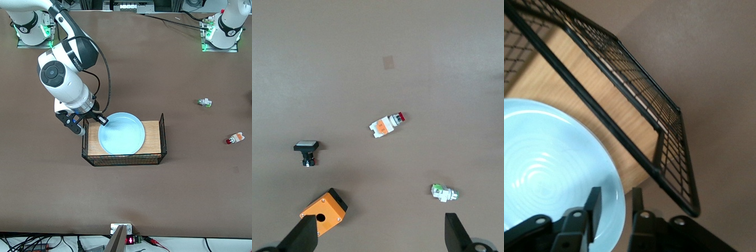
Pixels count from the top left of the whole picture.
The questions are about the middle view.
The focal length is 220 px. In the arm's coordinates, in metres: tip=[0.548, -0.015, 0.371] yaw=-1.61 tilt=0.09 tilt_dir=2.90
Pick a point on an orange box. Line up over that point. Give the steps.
Orange box: pixel (325, 210)
Going straight down, the gripper lands at: (394, 134)
Gap right in the picture ≈ -0.163 m
Gap up in the picture ≈ -0.168 m
Picture right, in the arm's axes = (cos(yaw), sin(yaw)) = (cos(-1.61), sin(-1.61)) = (-0.039, -0.999)
Picture up, in the arm's axes = (-sin(yaw), cos(yaw)) = (0.999, -0.039)
Move = gap right × picture right + gap up × picture up = -0.163 × (-0.039, -0.999) + (-0.168) × (0.999, -0.039) = (-0.161, 0.169) m
New position = tip + move = (0.548, -0.015) + (-0.161, 0.169) = (0.387, 0.154) m
Length of the move = √((-0.161)² + 0.169²) = 0.233 m
Lined up already (within 0.02 m)? 0.233 ≥ 0.02, so no
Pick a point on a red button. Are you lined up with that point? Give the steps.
Red button: pixel (385, 124)
Going straight down, the gripper lands at: (394, 134)
Gap right in the picture ≈ -0.019 m
Gap up in the picture ≈ 0.030 m
Picture right, in the arm's axes = (cos(yaw), sin(yaw)) = (cos(-1.61), sin(-1.61)) = (-0.039, -0.999)
Picture up, in the arm's axes = (-sin(yaw), cos(yaw)) = (0.999, -0.039)
Move = gap right × picture right + gap up × picture up = -0.019 × (-0.039, -0.999) + 0.030 × (0.999, -0.039) = (0.031, 0.018) m
New position = tip + move = (0.548, -0.015) + (0.031, 0.018) = (0.579, 0.003) m
Length of the move = √(0.031² + 0.018²) = 0.036 m
Lined up (within 0.02 m)? 0.036 ≥ 0.02, so no
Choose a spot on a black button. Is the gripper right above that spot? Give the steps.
Black button: pixel (306, 151)
Going straight down, the gripper lands at: (394, 134)
Gap right in the picture ≈ -0.210 m
Gap up in the picture ≈ -0.033 m
Picture right, in the arm's axes = (cos(yaw), sin(yaw)) = (cos(-1.61), sin(-1.61)) = (-0.039, -0.999)
Picture up, in the arm's axes = (-sin(yaw), cos(yaw)) = (0.999, -0.039)
Move = gap right × picture right + gap up × picture up = -0.210 × (-0.039, -0.999) + (-0.033) × (0.999, -0.039) = (-0.025, 0.211) m
New position = tip + move = (0.548, -0.015) + (-0.025, 0.211) = (0.523, 0.196) m
Length of the move = √((-0.025)² + 0.211²) = 0.212 m
Lined up (within 0.02 m)? 0.212 ≥ 0.02, so no
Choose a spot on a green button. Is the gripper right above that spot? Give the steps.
Green button: pixel (444, 193)
Going straight down, the gripper lands at: (394, 134)
Gap right in the picture ≈ 0.120 m
Gap up in the picture ≈ -0.139 m
Picture right, in the arm's axes = (cos(yaw), sin(yaw)) = (cos(-1.61), sin(-1.61)) = (-0.039, -0.999)
Picture up, in the arm's axes = (-sin(yaw), cos(yaw)) = (0.999, -0.039)
Move = gap right × picture right + gap up × picture up = 0.120 × (-0.039, -0.999) + (-0.139) × (0.999, -0.039) = (-0.144, -0.114) m
New position = tip + move = (0.548, -0.015) + (-0.144, -0.114) = (0.404, -0.129) m
Length of the move = √((-0.144)² + (-0.114)²) = 0.184 m
Lined up (within 0.02 m)? 0.184 ≥ 0.02, so no
